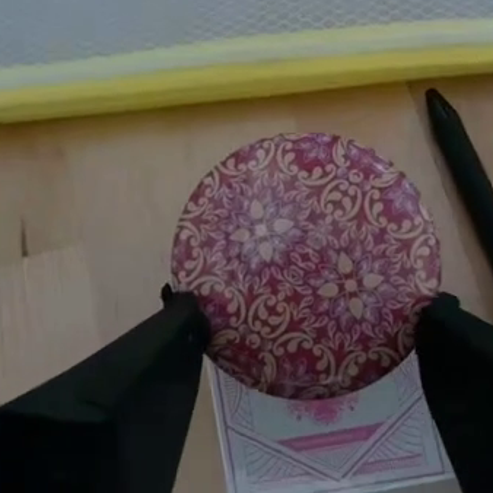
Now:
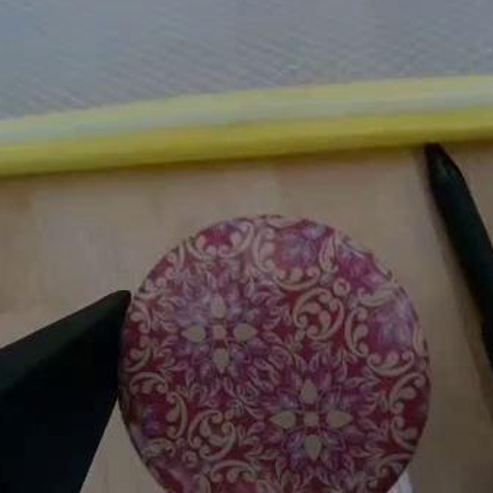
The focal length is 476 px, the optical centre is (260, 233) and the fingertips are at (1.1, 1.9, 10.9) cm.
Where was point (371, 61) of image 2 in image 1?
[372, 12]
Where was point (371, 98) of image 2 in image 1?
[376, 43]
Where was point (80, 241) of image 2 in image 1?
[115, 183]
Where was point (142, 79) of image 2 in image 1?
[168, 28]
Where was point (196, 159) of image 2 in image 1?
[220, 102]
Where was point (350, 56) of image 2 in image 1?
[353, 2]
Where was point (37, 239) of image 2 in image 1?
[73, 182]
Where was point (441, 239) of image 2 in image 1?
[442, 173]
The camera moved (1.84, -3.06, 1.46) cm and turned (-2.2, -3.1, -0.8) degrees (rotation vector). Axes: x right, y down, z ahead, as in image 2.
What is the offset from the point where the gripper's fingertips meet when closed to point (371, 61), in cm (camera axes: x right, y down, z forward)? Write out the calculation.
In image 1: (372, 12)
Lens distortion: small
Corrected for the turn = (372, 12) rotated by (2.2, 3.1, 0.8) degrees = (405, -12)
Shift in y = -12 - 61 = -73 px
Pixels from centre = -12 - 233 = -245 px
Depth = (focal length × move down - pixels from centre × move ahead) / shift = (476 × (-3.06) - (-245) × 1.46) / (-73) = (-1456.56 - (-357.7)) / (-73) = -1098.86 / (-73) = 15.1 cm
Right of the camera = (x - centre x) × depth / focal length = (371 - 260) × 15.1 / 476 = 3.5 cm
Down from the camera = (y - centre y) × depth / focal length = (61 - 233) × 15.1 / 476 = -5.5 cm
From the fingertips = (right, down, depth) - fingertips = (3.5, -5.5, 15.1) - (1.1, 1.9, 10.9) = (2.4, -7.4, 4.2) cm
Between the fingers? no
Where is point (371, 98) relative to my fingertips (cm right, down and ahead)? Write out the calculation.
In image 1: (376, 43)
Lens distortion: small
Corrected for the turn = (376, 43) rotated by (2.2, 3.1, 0.8) degrees = (409, 20)
Shift in y = 20 - 98 = -78 px
Pixels from centre = 20 - 233 = -213 px
Depth = (focal length × move down - pixels from centre × move ahead) / shift = (476 × (-3.06) - (-213) × 1.46) / (-78) = (-1456.56 - (-310.98)) / (-78) = -1145.58 / (-78) = 14.7 cm
Right of the camera = (x - centre x) × depth / focal length = (371 - 260) × 14.7 / 476 = 3.4 cm
Down from the camera = (y - centre y) × depth / focal length = (98 - 233) × 14.7 / 476 = -4.2 cm
From the fingertips = (right, down, depth) - fingertips = (3.4, -4.2, 14.7) - (1.1, 1.9, 10.9) = (2.3, -6.1, 3.8) cm
Between the fingers? no
